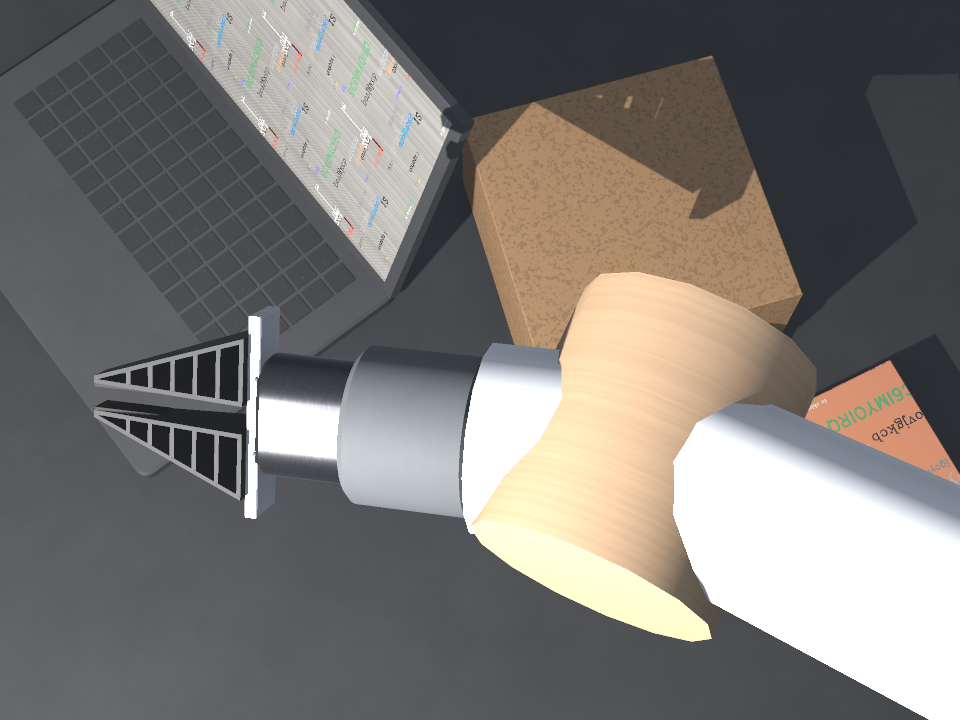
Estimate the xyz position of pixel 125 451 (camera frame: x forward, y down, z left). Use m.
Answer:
(1.081, 0.062, 0.238)

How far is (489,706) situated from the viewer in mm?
1039

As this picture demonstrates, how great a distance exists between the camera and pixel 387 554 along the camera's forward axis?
3.513ft

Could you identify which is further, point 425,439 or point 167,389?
point 167,389

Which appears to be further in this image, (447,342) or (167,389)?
(447,342)

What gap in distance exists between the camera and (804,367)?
663 mm

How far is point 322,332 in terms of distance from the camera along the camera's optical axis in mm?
1108

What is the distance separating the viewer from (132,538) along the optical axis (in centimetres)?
107.4

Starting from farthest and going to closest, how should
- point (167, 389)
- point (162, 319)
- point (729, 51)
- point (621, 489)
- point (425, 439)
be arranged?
1. point (729, 51)
2. point (162, 319)
3. point (167, 389)
4. point (425, 439)
5. point (621, 489)

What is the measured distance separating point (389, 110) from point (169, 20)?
25.1cm

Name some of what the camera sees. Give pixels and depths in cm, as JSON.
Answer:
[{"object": "box", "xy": [623, 198], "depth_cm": 104.7}]

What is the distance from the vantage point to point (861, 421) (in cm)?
105.9

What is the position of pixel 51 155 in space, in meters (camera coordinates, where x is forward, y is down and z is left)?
(1.150, -0.146, 0.307)

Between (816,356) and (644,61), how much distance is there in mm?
256

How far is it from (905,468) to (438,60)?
0.67 m

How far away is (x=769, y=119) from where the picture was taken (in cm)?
117.3

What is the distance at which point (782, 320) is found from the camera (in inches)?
42.13

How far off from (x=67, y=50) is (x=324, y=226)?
0.24 m
